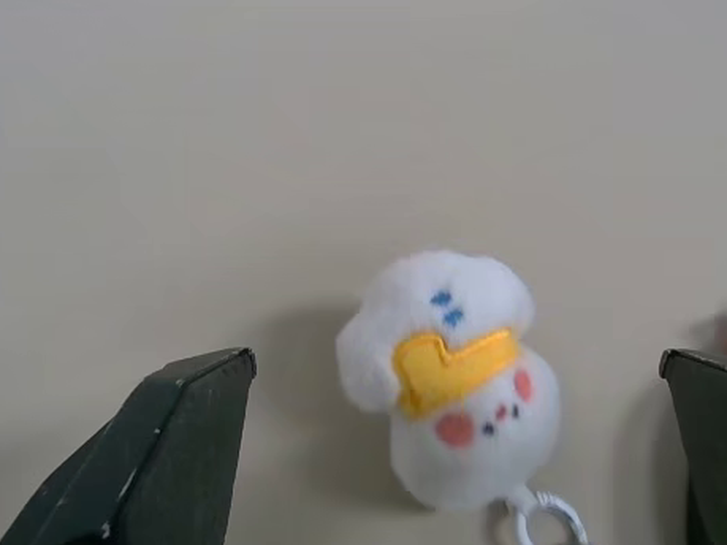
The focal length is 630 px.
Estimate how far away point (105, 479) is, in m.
0.063
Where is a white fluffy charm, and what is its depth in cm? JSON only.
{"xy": [433, 354], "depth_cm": 14.0}
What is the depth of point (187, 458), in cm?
7.3
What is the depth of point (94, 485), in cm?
6.2
